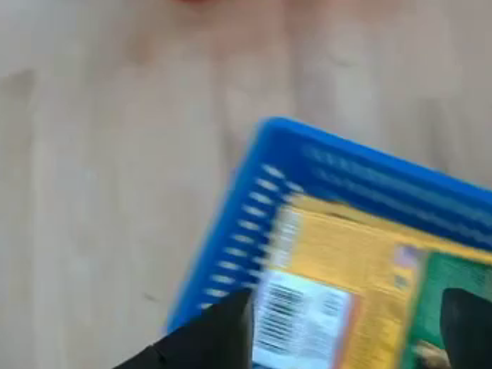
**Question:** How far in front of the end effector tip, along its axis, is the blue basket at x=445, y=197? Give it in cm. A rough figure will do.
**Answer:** 8 cm.

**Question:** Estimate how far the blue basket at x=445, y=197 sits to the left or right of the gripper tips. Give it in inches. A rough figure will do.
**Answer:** 2 in to the right.

